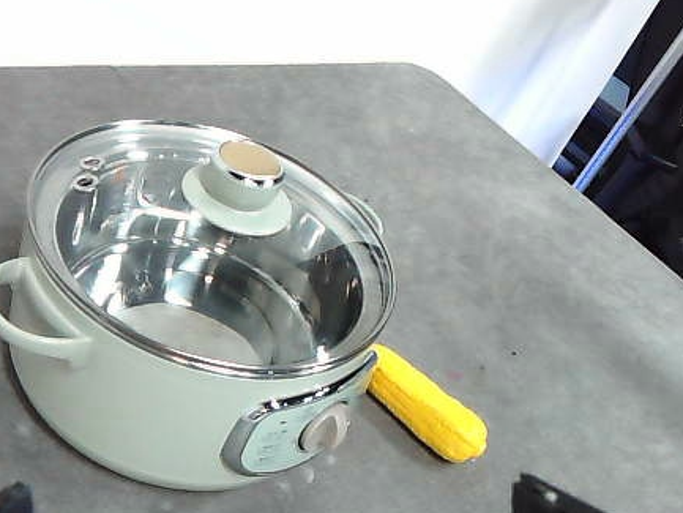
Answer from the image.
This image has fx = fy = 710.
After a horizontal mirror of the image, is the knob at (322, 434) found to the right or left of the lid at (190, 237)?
Left
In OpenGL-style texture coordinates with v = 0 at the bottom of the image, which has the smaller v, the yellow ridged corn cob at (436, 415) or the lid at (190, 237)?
The yellow ridged corn cob
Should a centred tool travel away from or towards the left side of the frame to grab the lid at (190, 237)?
Towards
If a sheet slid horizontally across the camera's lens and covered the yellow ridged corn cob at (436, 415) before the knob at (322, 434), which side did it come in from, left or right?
Right
